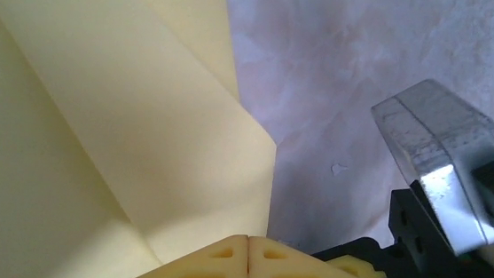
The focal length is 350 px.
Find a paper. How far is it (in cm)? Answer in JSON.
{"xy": [176, 150], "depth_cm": 11.3}
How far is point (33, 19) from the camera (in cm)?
8.1
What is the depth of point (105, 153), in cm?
9.7
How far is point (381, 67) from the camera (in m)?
0.209
